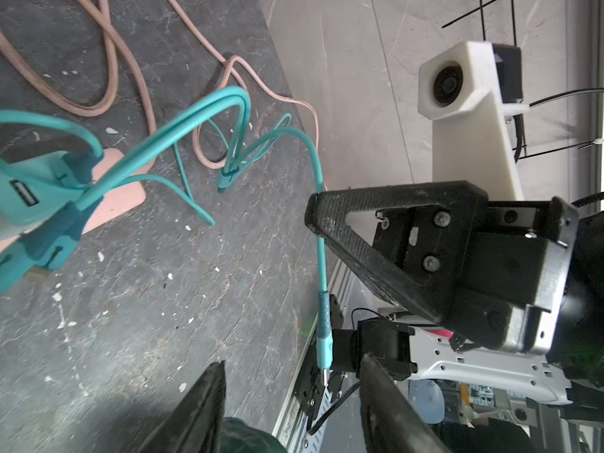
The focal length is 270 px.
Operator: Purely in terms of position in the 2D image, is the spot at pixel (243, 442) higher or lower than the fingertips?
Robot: lower
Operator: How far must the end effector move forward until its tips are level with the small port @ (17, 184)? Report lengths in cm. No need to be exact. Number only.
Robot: 5
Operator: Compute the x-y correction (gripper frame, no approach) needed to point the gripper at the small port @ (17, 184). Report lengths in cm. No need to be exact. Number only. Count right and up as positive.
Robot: -13, 5
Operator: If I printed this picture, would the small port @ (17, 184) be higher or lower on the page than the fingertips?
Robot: higher
